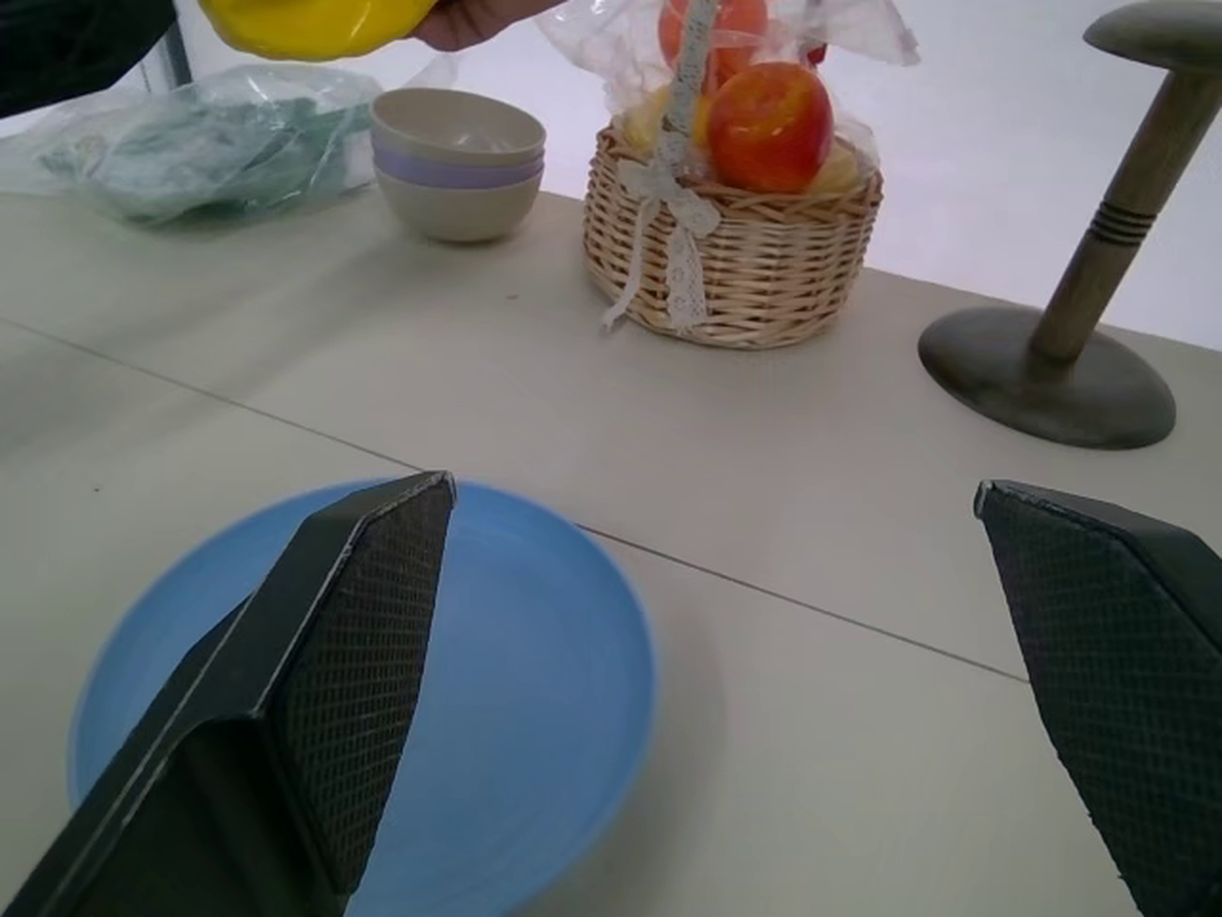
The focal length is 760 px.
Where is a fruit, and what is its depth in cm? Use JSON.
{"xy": [770, 115], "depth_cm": 42.2}
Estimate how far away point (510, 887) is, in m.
0.208
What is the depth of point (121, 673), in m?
0.247
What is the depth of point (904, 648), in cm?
31.2
